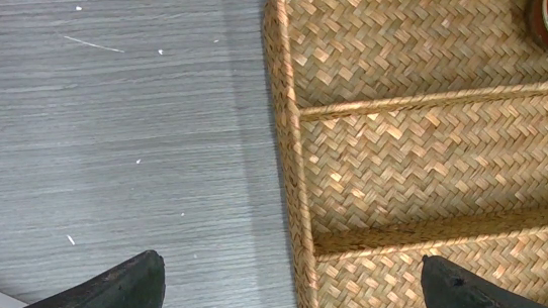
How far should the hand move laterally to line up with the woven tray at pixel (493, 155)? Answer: right by 14.5 centimeters
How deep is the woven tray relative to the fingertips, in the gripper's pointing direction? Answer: 15.3 centimeters
